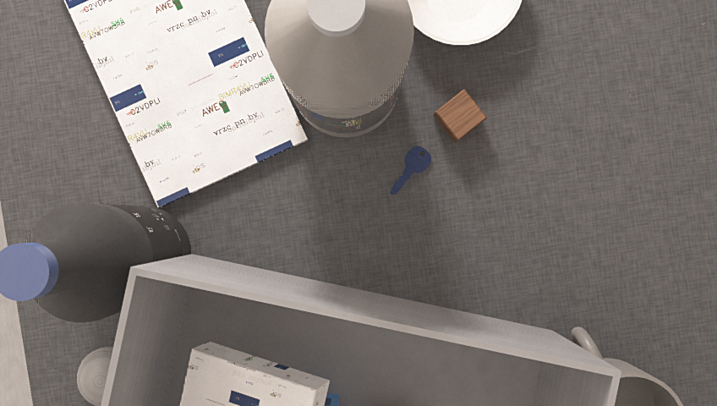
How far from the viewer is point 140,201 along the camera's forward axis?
826mm

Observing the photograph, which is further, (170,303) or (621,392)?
(621,392)

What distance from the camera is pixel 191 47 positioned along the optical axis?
0.817 metres

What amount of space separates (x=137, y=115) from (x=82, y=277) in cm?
25.6

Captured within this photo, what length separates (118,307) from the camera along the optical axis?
0.636 meters

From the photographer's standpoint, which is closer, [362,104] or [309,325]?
[362,104]

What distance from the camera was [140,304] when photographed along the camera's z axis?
0.637m

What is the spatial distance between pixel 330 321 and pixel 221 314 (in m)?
0.089

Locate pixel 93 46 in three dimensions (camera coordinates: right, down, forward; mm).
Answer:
(-214, -126, 817)

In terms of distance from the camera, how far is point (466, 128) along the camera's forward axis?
2.612ft

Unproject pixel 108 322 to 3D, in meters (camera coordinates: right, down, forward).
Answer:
(-0.204, 0.098, 0.824)

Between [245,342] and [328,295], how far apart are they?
149 millimetres

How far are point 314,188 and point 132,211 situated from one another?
0.577 feet

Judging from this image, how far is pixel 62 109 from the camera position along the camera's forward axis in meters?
0.827

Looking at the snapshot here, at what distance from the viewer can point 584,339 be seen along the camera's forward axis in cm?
76.1

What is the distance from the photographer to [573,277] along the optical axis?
823 millimetres

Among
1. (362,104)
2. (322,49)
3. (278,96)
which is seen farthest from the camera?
(278,96)
